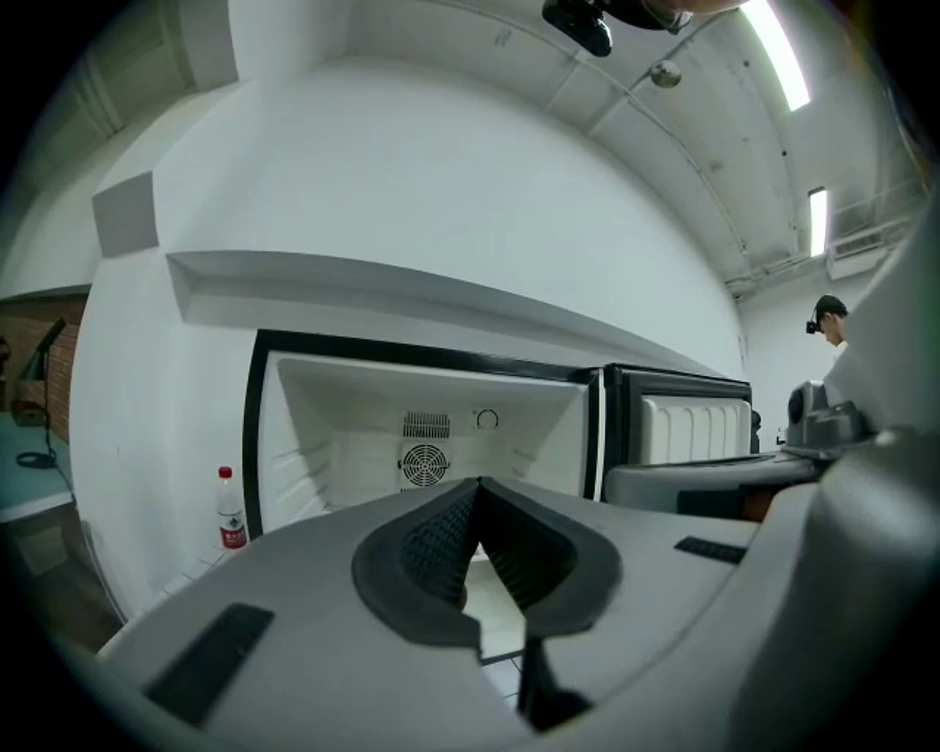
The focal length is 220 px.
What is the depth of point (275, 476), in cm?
17.8
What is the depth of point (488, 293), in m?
0.543
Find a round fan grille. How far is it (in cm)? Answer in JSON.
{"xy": [425, 464], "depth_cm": 38.9}
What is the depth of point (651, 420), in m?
0.215
